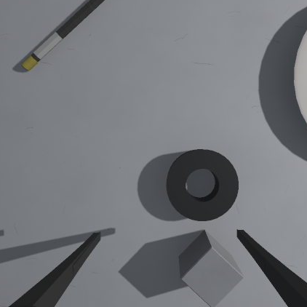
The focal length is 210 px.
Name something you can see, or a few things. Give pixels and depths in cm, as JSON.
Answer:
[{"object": "pencil", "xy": [70, 25], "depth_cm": 21.7}, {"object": "cube", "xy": [209, 269], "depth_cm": 17.8}]

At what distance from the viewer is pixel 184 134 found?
0.712ft

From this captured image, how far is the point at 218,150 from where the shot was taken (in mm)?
214

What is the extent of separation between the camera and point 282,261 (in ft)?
0.691

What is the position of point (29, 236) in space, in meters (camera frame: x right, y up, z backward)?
(-0.130, -0.088, -0.234)

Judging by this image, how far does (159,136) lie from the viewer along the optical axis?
219 mm

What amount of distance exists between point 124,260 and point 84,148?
0.413 feet

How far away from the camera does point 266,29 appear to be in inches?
8.16

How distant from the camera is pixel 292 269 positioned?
0.210 meters

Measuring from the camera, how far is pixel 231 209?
21.4cm

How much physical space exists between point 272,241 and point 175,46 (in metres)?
0.227

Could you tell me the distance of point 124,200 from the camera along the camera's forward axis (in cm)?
22.4

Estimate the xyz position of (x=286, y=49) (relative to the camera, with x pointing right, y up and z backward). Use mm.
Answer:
(137, 106, -206)
